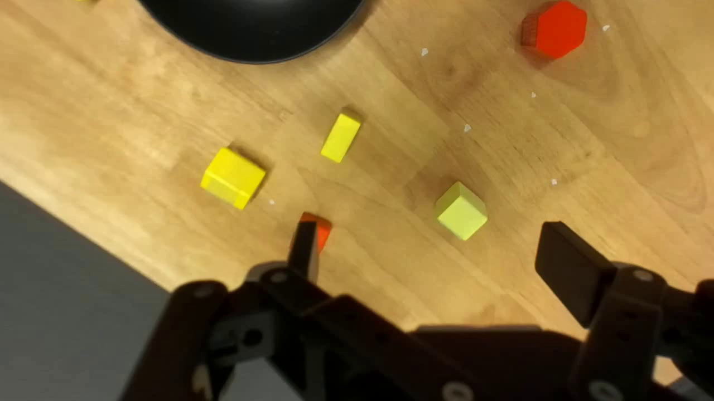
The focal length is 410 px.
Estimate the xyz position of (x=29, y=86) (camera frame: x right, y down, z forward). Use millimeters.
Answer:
(-273, -97, 339)

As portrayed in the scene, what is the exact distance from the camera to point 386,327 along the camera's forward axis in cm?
8.7

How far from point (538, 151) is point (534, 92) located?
0.165 ft

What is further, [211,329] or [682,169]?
[682,169]

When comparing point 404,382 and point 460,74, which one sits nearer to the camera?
point 404,382

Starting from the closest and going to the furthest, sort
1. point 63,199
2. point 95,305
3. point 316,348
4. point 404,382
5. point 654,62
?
point 404,382 → point 316,348 → point 654,62 → point 63,199 → point 95,305

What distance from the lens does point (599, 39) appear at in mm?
319

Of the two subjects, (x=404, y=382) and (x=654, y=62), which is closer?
(x=404, y=382)

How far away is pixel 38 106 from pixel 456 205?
0.361m

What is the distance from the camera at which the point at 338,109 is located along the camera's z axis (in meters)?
0.342

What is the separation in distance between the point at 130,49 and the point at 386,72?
0.206m

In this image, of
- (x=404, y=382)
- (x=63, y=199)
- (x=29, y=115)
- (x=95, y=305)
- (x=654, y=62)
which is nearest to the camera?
(x=404, y=382)

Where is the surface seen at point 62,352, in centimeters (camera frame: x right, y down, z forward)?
(-52.2, 26.3, 72.0)

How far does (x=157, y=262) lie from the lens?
400mm

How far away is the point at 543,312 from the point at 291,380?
1.230 feet

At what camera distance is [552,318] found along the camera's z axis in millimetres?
417

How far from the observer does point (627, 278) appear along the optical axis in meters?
0.114

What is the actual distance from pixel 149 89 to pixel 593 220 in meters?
0.406

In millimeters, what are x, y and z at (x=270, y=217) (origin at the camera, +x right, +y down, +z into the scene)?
(-83, 14, 380)

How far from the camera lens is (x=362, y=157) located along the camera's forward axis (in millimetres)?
358

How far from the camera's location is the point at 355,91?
33.7cm

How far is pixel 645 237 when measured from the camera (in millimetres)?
382

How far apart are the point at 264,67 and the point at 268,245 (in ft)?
0.535
